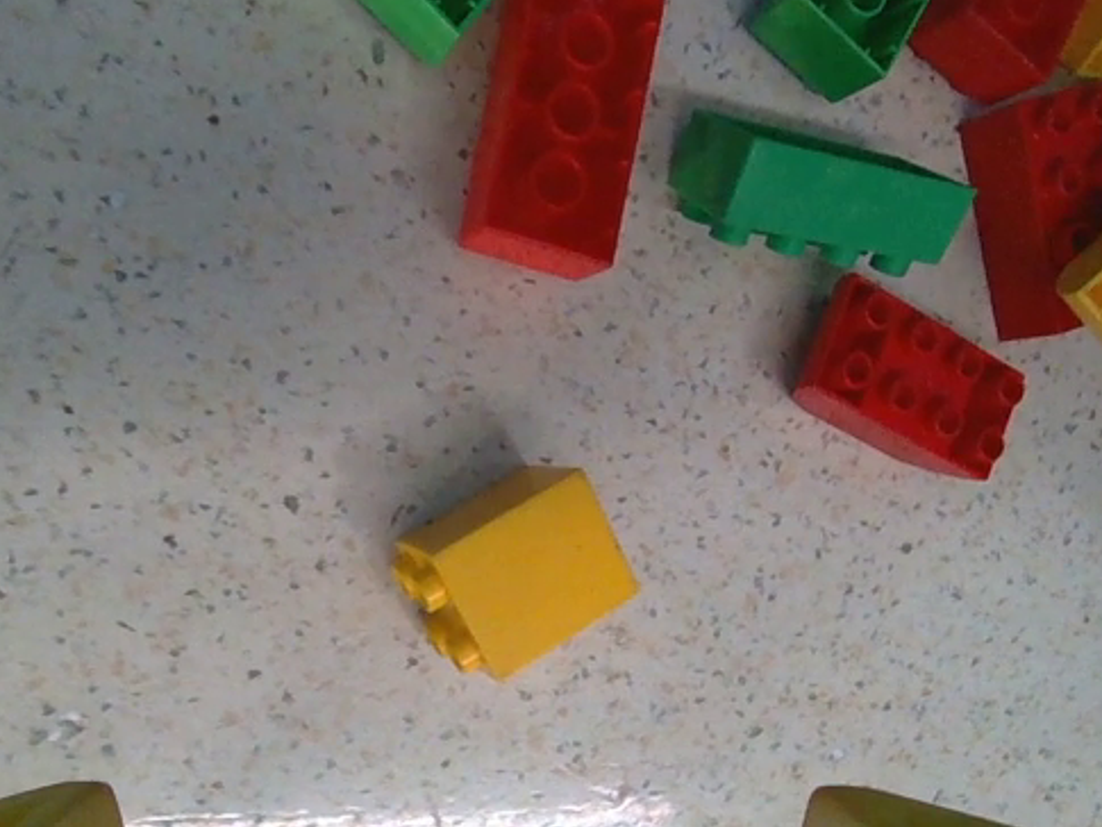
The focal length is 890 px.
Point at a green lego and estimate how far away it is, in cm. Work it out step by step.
Location: (796, 189)
Edges: (674, 167), (955, 232)
Size in the image = sqrt((955 - 674)**2 + (232 - 167)**2) = 288 px
True size ~ 7.0 cm
Distance = focal length * true size / size in the image = 890 * 7.0 / 288 = 21.6 cm
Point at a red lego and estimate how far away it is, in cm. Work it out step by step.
Location: (891, 378)
Edges: (876, 447), (944, 327)
Size in the image = sqrt((944 - 876)**2 + (447 - 327)**2) = 138 px
True size ~ 3.5 cm
Distance = focal length * true size / size in the image = 890 * 3.5 / 138 = 22.6 cm
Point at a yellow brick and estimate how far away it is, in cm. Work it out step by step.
Location: (523, 566)
Edges: (427, 623), (605, 519)
Size in the image = sqrt((605 - 427)**2 + (623 - 519)**2) = 206 px
True size ~ 4.7 cm
Distance = focal length * true size / size in the image = 890 * 4.7 / 206 = 20.3 cm
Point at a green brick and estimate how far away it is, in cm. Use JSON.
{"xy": [428, 3], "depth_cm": 18.1}
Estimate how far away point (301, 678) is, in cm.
20.6
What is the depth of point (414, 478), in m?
0.211
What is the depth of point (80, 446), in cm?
18.9
